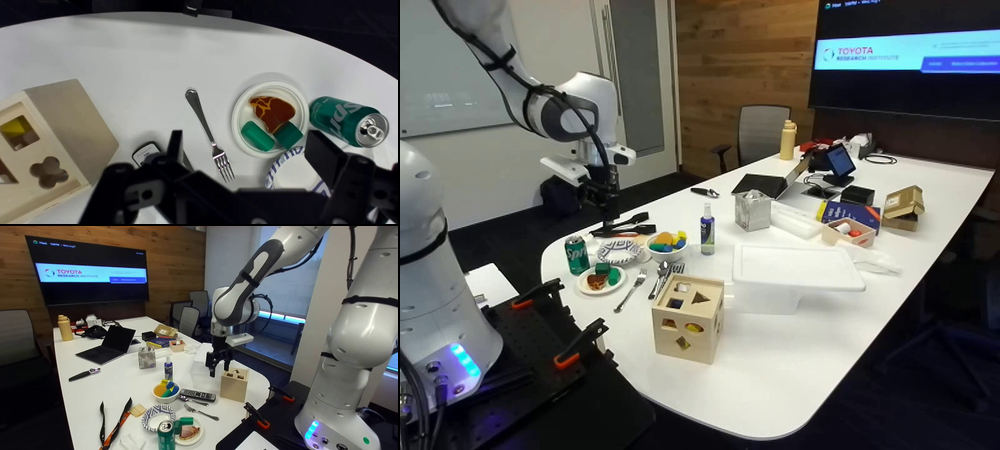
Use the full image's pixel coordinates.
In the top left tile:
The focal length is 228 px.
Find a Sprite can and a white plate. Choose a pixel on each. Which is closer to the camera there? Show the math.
Sprite can: at (339, 118), depth ≈ 38.1 cm
White plate: at (237, 124), depth ≈ 43.0 cm
Compare the depths: 38.1 < 43.0
Answer: Sprite can
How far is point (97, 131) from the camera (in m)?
0.362
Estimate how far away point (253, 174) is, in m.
0.472
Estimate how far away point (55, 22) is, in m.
0.365
